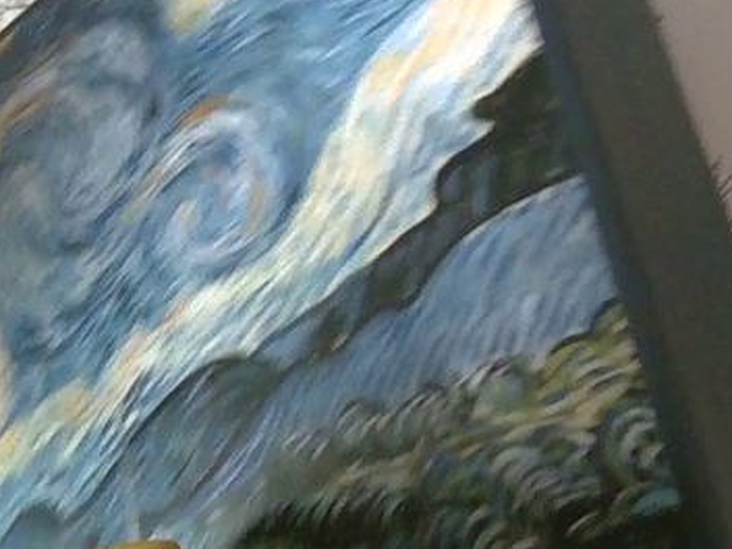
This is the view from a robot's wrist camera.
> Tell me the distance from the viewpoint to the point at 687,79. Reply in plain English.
The range from the camera to the point at 687,79 is 5.9 inches.
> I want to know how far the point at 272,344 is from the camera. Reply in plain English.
The camera sees the point at 272,344 at a depth of 3.9 inches.
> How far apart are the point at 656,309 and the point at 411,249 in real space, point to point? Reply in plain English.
The Euclidean distance from the point at 656,309 to the point at 411,249 measures 1.1 inches.
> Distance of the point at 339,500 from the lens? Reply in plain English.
The point at 339,500 has a depth from the camera of 3.5 inches.
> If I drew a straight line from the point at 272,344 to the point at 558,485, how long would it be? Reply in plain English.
The estimated distance from the point at 558,485 to the point at 272,344 is 1.6 inches.
